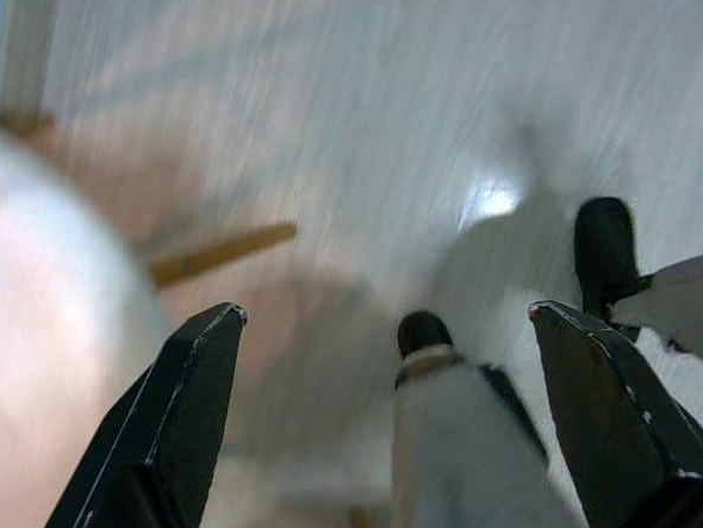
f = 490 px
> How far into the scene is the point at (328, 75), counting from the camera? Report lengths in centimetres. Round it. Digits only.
62
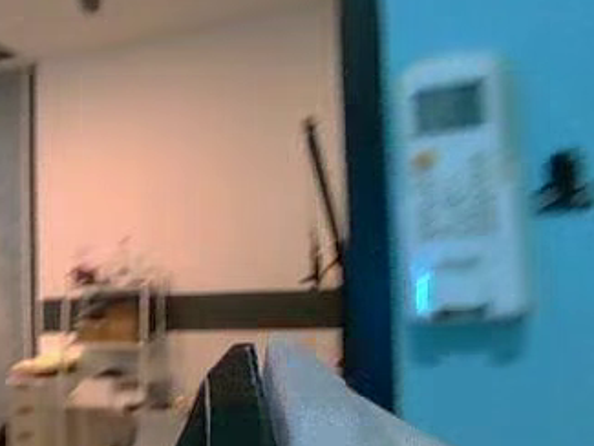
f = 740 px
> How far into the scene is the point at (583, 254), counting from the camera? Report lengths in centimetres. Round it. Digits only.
40
